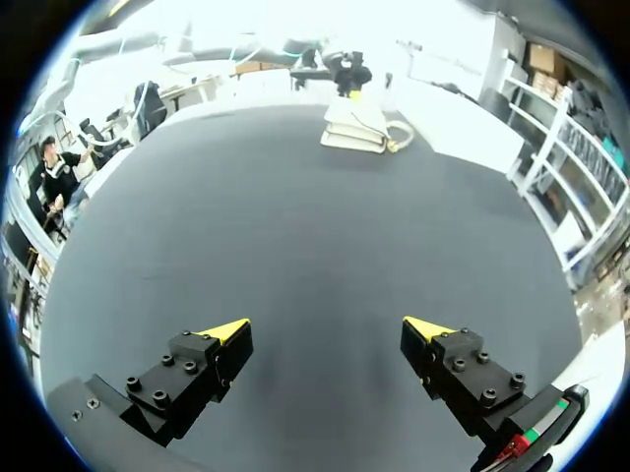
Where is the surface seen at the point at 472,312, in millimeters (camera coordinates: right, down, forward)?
(183, 85, 205)

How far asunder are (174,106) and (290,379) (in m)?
3.26

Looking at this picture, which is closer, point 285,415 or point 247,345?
point 247,345

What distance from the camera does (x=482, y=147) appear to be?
0.41 metres

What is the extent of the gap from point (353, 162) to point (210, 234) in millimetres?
275

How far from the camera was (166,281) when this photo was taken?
7.95 inches

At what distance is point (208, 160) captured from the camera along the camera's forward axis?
0.36 m

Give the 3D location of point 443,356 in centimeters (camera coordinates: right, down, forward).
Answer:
(4.5, 4.3, 6.3)

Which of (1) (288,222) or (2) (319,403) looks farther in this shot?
(1) (288,222)

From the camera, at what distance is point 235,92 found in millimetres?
1799

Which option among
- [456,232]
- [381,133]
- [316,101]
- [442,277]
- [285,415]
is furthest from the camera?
[316,101]

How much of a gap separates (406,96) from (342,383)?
2.681 ft

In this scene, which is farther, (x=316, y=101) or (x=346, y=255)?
(x=316, y=101)

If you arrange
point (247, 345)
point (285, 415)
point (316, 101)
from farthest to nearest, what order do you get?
point (316, 101), point (285, 415), point (247, 345)

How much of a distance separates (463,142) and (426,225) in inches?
13.61

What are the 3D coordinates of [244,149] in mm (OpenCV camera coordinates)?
(-169, -198, 382)

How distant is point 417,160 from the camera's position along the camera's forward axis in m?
0.40

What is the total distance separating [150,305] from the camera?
0.18 metres

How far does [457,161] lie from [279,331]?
1.800 feet

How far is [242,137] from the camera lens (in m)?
0.42

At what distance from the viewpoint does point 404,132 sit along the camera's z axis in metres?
0.50

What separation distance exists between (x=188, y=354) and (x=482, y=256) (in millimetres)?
359

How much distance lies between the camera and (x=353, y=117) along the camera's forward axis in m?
0.37
